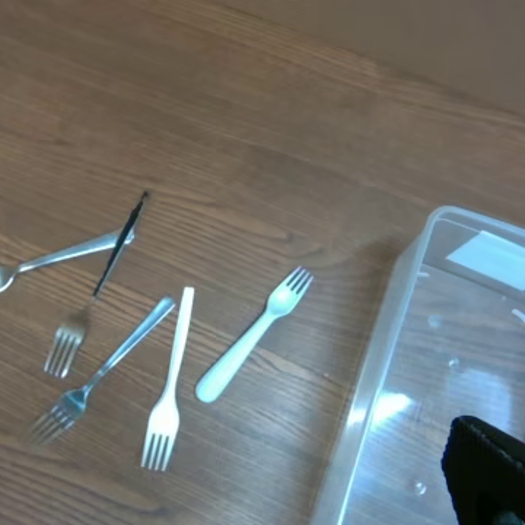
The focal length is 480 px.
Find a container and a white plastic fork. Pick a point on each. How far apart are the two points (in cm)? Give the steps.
Container: at (505, 341), depth ≈ 46.5 cm
White plastic fork: at (289, 292), depth ≈ 46.9 cm
Difference in the image plane ≈ 21.9 cm
Depth difference = 46.9 − 46.5 = 0.4 cm
Distance = √(difference in the image plane² + depth difference²) = √(21.9² + 0.4²) = 21.9 cm
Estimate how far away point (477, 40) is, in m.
0.49
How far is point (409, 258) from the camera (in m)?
0.41
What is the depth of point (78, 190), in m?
0.50
